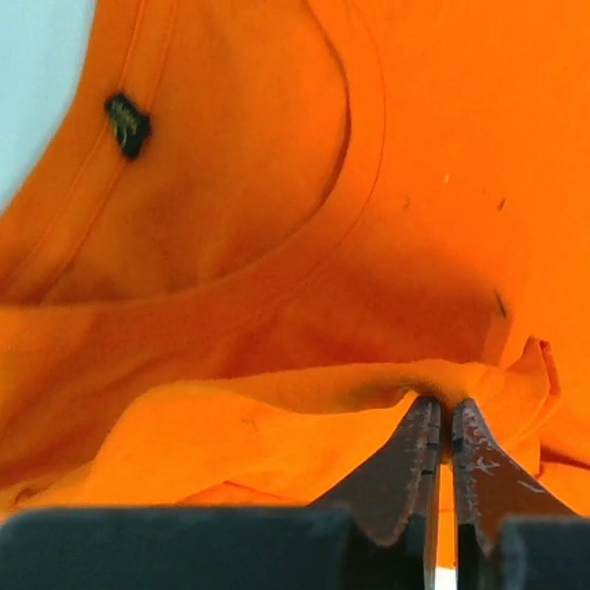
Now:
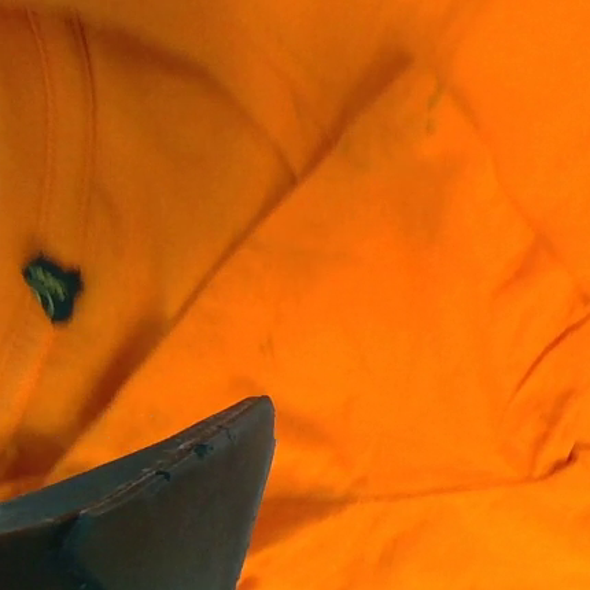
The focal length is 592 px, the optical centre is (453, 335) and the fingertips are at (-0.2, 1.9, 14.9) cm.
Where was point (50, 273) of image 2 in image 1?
[127, 110]
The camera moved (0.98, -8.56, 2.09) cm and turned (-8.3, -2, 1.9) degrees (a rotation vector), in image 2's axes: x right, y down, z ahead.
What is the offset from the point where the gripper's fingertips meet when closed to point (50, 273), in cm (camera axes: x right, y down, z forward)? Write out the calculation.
Match in image 1: (127, 110)
Lens distortion: small
Corrected for the turn = (127, 110) rotated by (8.3, 2, -1.9) degrees = (124, 23)
Parallax in y = 23 − 273 = -250 px
Pixels from centre = 23 − 335 = -312 px
Depth = (focal length × move down − pixels from centre × move ahead) / parallax = (592 × (-8.56) − (-312) × 2.09) / (-250) = (-5067.52 − (-652.08)) / (-250) = -4415.44 / (-250) = 17.7 cm
Right of the camera ≈ -12.2 cm
Down from the camera ≈ -1.9 cm
Offset = (right, down, depth) − fingertips = (-12.2, -1.9, 17.7) − (-0.2, 1.9, 14.9) = (-12.0, -3.8, 2.8) cm
Would the fingertips close on that exact spot? no
